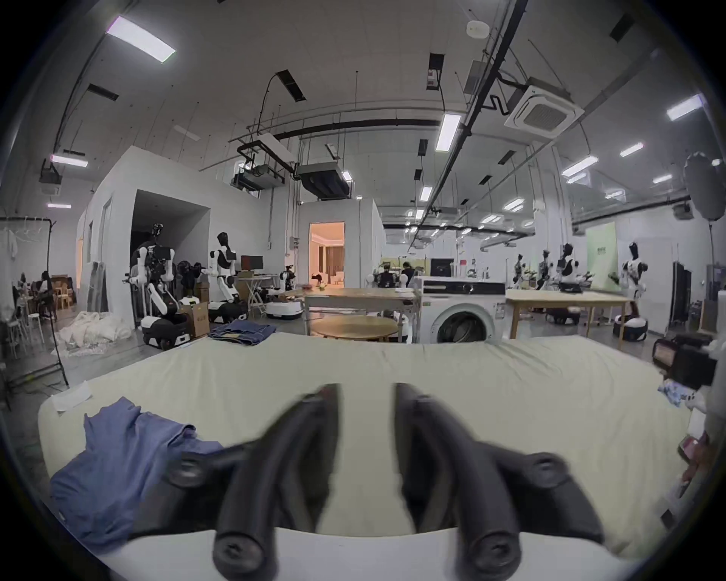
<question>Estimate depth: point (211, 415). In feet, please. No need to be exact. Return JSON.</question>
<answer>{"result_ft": 1}</answer>
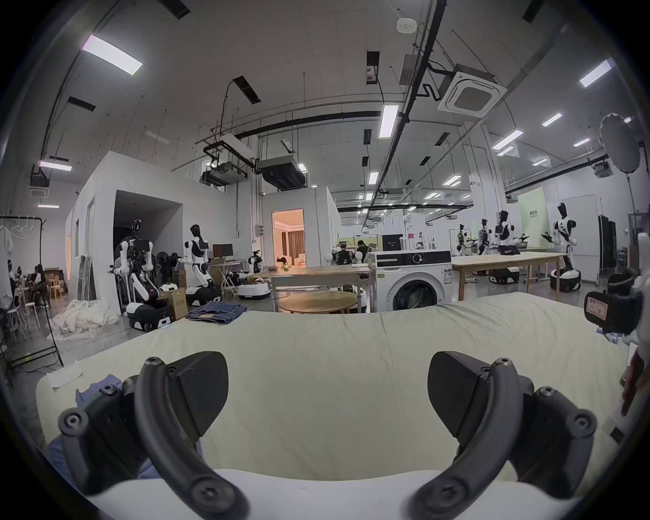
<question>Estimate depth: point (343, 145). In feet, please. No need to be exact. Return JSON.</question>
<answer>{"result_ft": 23}</answer>
